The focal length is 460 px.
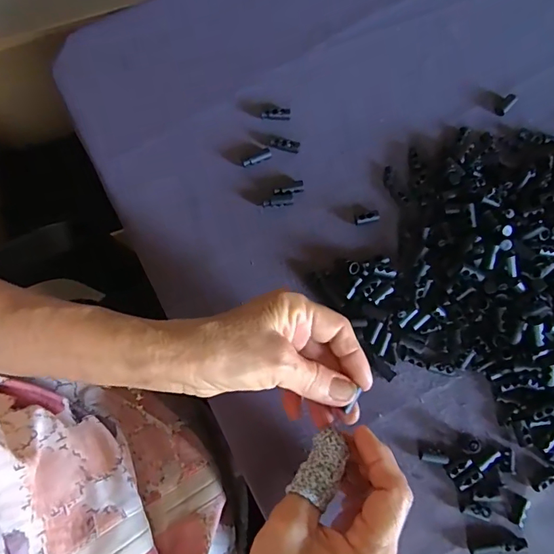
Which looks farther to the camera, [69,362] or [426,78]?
[426,78]

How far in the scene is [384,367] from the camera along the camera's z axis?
0.33 metres

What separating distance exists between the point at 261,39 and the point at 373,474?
35.3cm

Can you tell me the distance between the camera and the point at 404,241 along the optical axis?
350 millimetres

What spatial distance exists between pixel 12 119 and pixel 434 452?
882mm

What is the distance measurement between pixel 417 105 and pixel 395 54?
0.06 meters

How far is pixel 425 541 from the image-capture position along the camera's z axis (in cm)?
30.6

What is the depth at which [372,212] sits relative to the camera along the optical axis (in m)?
0.36

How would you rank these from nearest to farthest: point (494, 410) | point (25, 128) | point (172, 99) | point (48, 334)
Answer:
point (48, 334) → point (494, 410) → point (172, 99) → point (25, 128)

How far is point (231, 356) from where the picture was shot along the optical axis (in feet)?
0.81

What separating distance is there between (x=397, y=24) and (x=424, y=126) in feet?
0.35

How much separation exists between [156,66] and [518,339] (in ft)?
1.17

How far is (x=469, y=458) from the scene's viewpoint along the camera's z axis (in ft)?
1.02

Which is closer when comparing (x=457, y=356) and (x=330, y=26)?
(x=457, y=356)

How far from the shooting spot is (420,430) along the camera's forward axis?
32.2 cm

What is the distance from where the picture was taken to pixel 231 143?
381 millimetres

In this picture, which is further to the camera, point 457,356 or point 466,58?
point 466,58

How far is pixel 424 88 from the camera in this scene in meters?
0.39

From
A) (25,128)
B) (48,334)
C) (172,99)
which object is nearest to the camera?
(48,334)

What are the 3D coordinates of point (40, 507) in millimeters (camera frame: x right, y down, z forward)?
(-120, 117, 235)

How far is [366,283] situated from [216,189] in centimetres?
13.9

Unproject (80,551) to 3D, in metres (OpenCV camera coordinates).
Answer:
(-0.100, 0.140, 0.237)

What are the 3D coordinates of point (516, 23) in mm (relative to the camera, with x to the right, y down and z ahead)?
(211, -223, 402)
